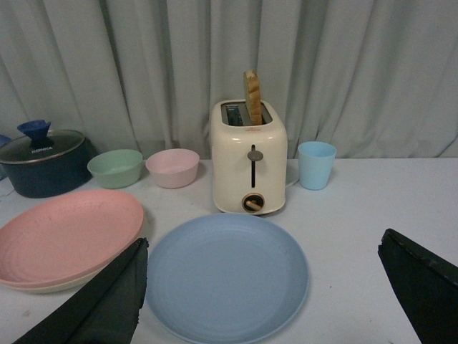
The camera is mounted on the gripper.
On the horizontal axis of the image, the gripper is positioned relative to the light blue plate @ (227, 274) on the right.
In image terms, the vertical direction the toaster must move to reach the light blue plate @ (227, 274) is down.
